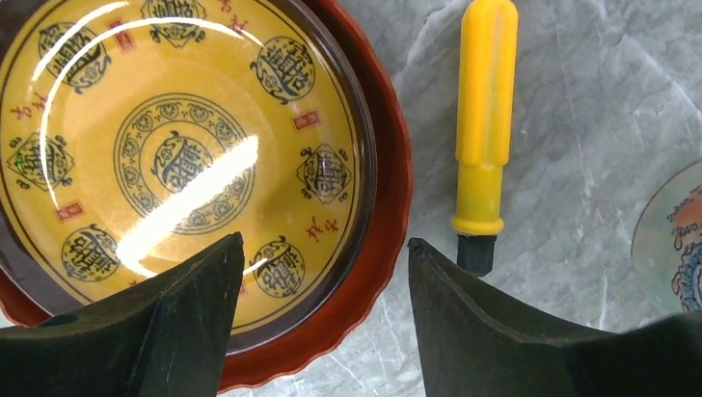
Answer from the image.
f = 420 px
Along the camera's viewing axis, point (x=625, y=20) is 149 mm out.
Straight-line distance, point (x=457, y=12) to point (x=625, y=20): 60 mm.
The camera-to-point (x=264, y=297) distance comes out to 169 mm.
